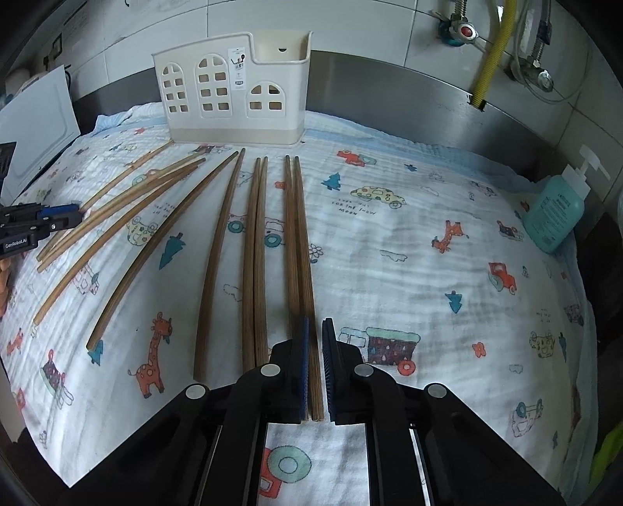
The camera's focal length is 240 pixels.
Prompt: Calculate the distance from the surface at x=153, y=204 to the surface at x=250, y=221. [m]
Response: 0.107m

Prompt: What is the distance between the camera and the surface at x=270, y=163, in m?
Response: 0.234m

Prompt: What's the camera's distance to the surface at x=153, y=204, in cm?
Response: 18.8cm

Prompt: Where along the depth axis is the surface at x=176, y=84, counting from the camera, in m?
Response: 0.192m

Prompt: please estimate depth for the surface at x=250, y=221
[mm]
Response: 179mm

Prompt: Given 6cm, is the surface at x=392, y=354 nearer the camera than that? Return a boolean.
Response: false

